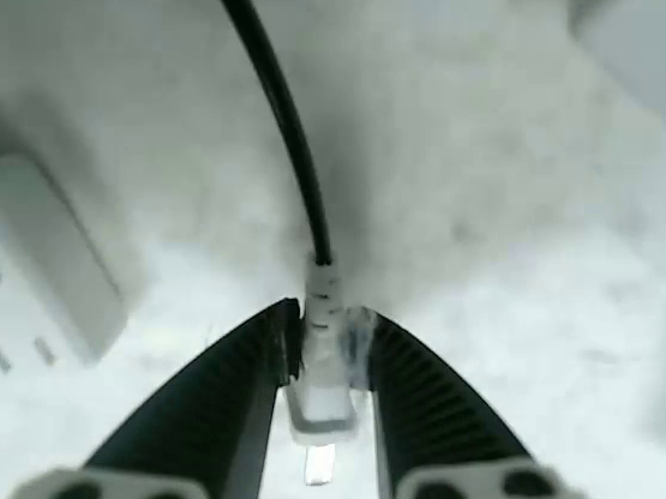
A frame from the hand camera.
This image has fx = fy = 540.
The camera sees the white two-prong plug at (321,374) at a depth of 12.2 centimeters.
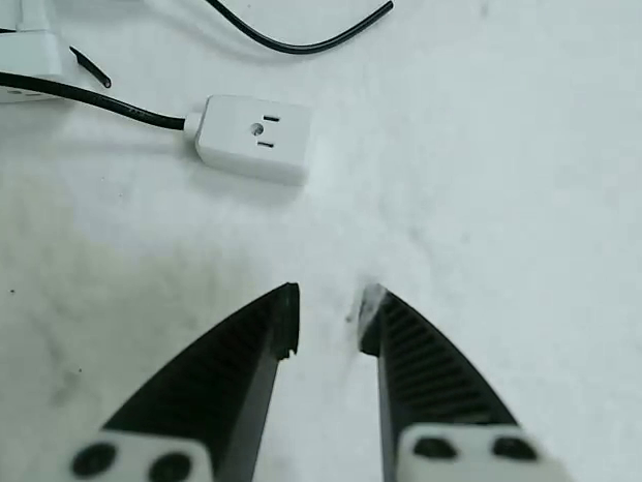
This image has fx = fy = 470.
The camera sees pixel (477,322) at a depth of 20.2 centimeters.
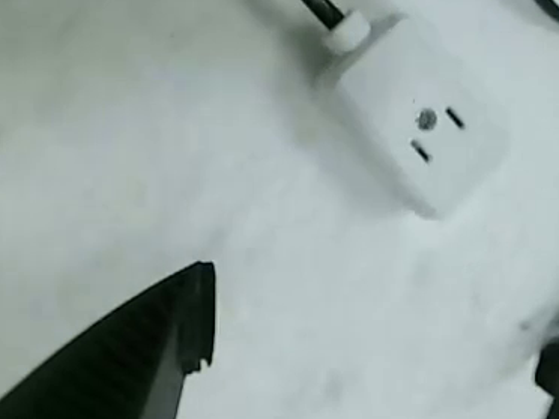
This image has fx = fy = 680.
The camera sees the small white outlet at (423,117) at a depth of 17.5 centimeters.
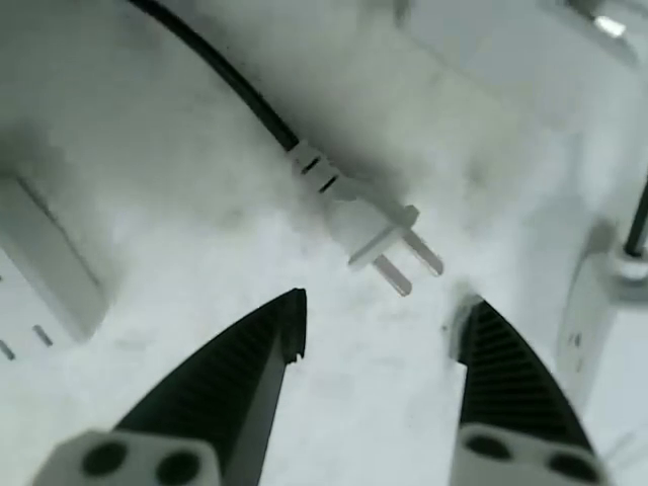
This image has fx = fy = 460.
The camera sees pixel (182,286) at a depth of 14.9 centimeters.
